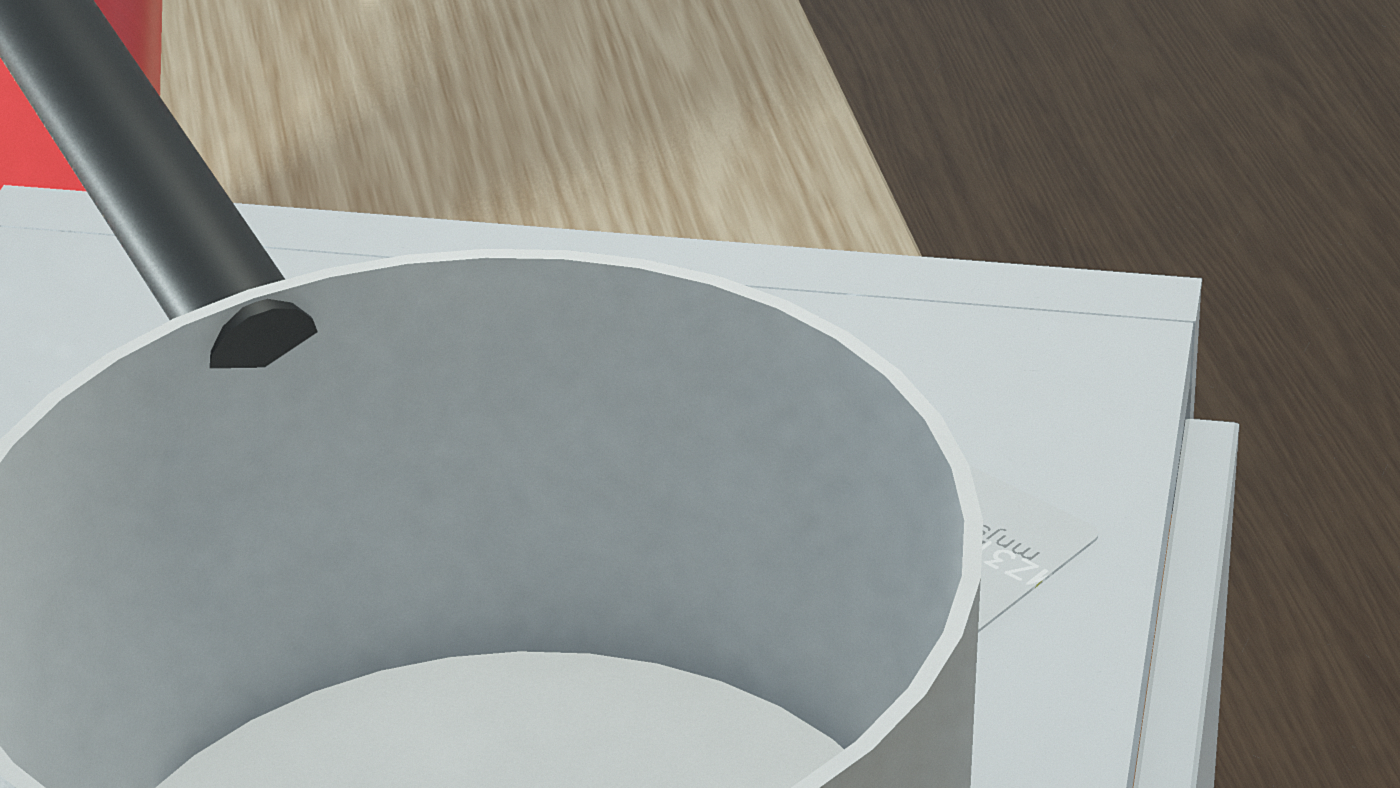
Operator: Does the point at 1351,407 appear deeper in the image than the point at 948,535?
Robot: yes
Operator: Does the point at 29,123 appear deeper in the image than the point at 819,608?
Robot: yes
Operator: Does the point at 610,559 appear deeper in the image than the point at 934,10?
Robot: no
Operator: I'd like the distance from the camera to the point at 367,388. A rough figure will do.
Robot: 24 inches
